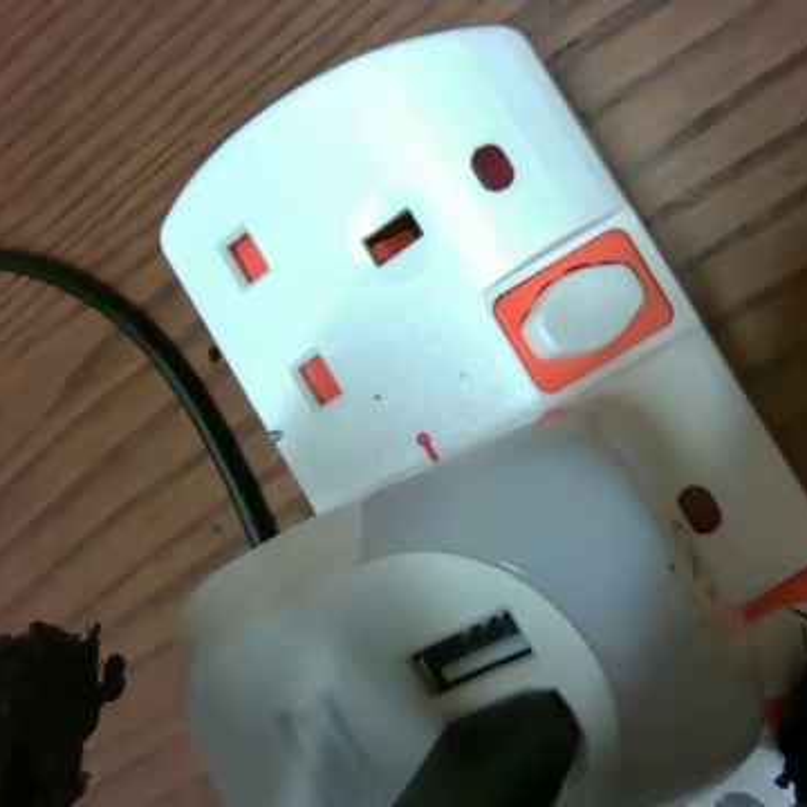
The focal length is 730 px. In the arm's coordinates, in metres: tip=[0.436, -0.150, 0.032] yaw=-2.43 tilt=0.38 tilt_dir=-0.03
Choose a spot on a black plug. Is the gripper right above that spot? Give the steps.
Black plug: pixel (514, 736)
Where the gripper would land: (451, 667)
Error right in the picture ~ 0.013 m
Error up in the picture ~ 0.007 m (measured parallel to the ground, though from here the point appears below the landing spot)
Picture right, in the arm's axes = (cos(yaw), sin(yaw)) = (cos(-2.43), sin(-2.43)) = (-0.757, -0.653)
Picture up, in the arm's axes = (-sin(yaw), cos(yaw)) = (0.653, -0.757)
Move = error right * picture right + error up * picture up = 0.013 * (-0.757, -0.653) + 0.007 * (0.653, -0.757) = (-0.005, -0.014) m
Goal = tip + move = (0.436, -0.150) + (-0.005, -0.014) = (0.431, -0.164) m
Distance to move = sqrt((-0.005)**2 + (-0.014)**2) = 0.015 m
Lined up (within 0.02 m)? 0.015 < 0.02, so yes
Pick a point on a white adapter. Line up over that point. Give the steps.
White adapter: pixel (413, 586)
Where the gripper would land: (451, 667)
Error right in the picture ~ 0.001 m
Error up in the picture ~ 0.019 m
Picture right, in the arm's axes = (cos(yaw), sin(yaw)) = (cos(-2.43), sin(-2.43)) = (-0.757, -0.653)
Picture up, in the arm's axes = (-sin(yaw), cos(yaw)) = (0.653, -0.757)
Move = error right * picture right + error up * picture up = 0.001 * (-0.757, -0.653) + 0.019 * (0.653, -0.757) = (0.012, -0.015) m
Goal = tip + move = (0.436, -0.150) + (0.012, -0.015) = (0.448, -0.165) m
Distance to move = sqrt(0.012**2 + (-0.015)**2) = 0.019 m
Lined up before moving (within 0.02 m)? 0.019 < 0.02, so yes
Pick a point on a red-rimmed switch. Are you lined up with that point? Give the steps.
Red-rimmed switch: pixel (579, 314)
Where the gripper would land: (451, 667)
Error right in the picture ~ 0.012 m
Error up in the picture ~ 0.045 m
Picture right, in the arm's axes = (cos(yaw), sin(yaw)) = (cos(-2.43), sin(-2.43)) = (-0.757, -0.653)
Picture up, in the arm's axes = (-sin(yaw), cos(yaw)) = (0.653, -0.757)
Move = error right * picture right + error up * picture up = 0.012 * (-0.757, -0.653) + 0.045 * (0.653, -0.757) = (0.020, -0.042) m
Goal = tip + move = (0.436, -0.150) + (0.020, -0.042) = (0.456, -0.192) m
Distance to move = sqrt(0.020**2 + (-0.042)**2) = 0.047 m
Lined up (within 0.02 m)? 0.047 >= 0.02, so no
